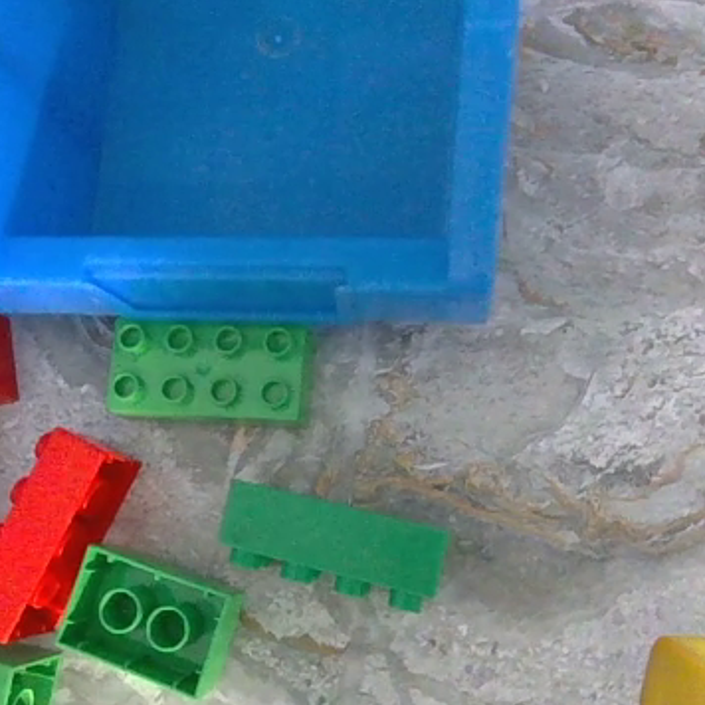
If a tracker's offset is estimated x minus true x (rightward positive), and it put the estimate on the green lego at 311,535 when the truth was the green brick at 175,369, is the offset positive or negative? Answer: Positive.
Taking the green brick at 175,369 as zero, is the gripper's sideways error toward the camera's right or left? Answer: Right.
